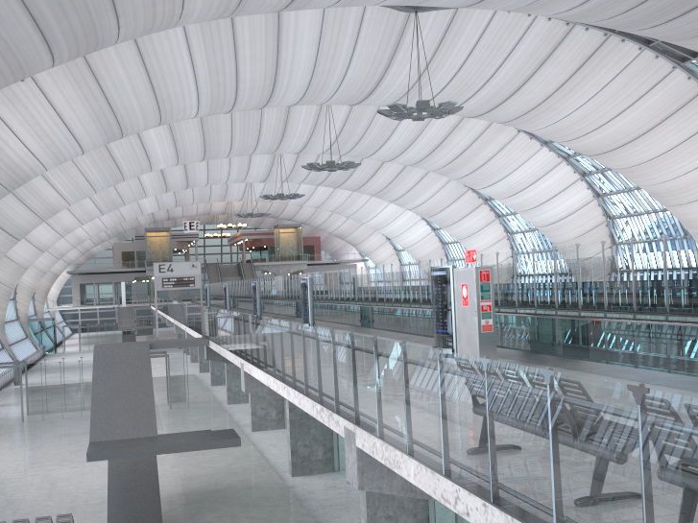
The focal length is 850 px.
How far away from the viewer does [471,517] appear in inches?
256

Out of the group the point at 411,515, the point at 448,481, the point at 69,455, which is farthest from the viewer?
the point at 69,455

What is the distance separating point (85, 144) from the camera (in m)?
43.3

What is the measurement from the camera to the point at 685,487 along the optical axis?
12.8 feet

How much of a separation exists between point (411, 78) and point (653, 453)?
42.6 metres

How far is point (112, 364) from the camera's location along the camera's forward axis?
25.9 m

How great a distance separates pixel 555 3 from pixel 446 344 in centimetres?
2036

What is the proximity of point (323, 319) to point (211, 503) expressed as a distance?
29.5 ft

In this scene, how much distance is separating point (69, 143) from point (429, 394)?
3828 centimetres

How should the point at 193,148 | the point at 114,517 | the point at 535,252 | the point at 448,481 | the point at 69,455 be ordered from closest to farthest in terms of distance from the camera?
the point at 448,481 → the point at 535,252 → the point at 114,517 → the point at 69,455 → the point at 193,148

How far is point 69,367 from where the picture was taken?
46676mm

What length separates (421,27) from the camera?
41412mm

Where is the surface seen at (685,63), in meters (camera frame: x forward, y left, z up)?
(43.77, -17.58, 10.32)

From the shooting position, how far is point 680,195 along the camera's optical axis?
52.2m

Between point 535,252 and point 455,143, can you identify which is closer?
point 535,252

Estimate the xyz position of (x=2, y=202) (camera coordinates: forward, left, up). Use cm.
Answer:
(5617, 2233, 377)

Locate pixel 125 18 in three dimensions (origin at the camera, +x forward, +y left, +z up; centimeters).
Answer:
(2621, 675, 734)

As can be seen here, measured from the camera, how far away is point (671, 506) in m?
4.00

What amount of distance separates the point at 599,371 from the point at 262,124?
161ft

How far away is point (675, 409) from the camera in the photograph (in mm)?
3945

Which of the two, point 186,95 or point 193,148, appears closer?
point 186,95

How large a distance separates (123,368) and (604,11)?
22233mm

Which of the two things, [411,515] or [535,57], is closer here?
[411,515]
